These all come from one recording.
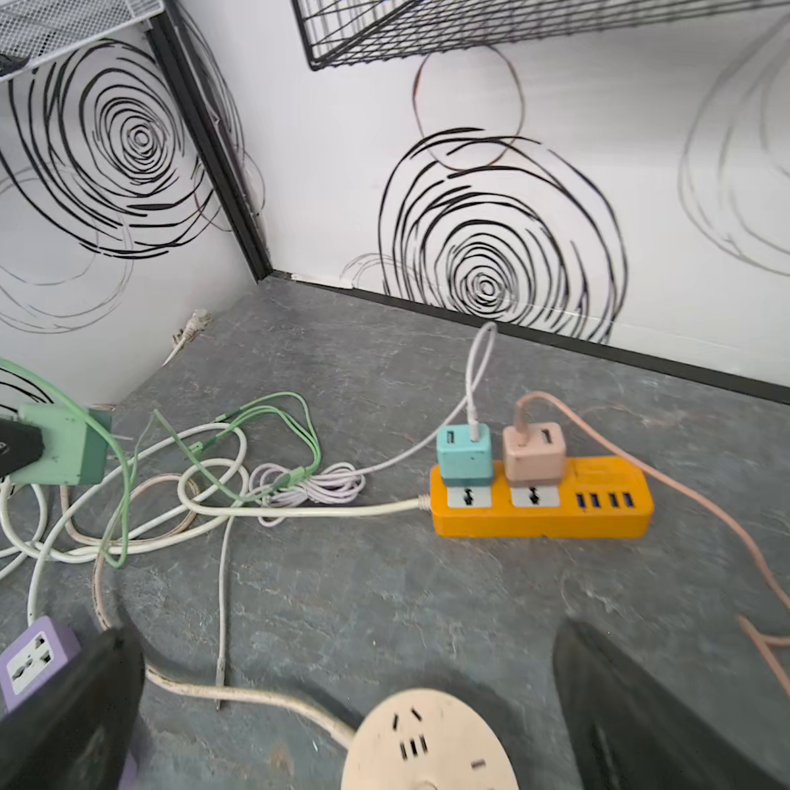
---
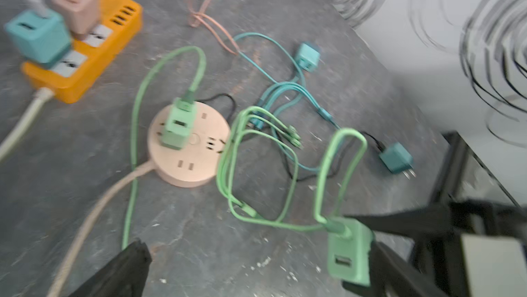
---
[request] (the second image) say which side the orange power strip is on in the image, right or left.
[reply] left
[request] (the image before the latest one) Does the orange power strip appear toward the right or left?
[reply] right
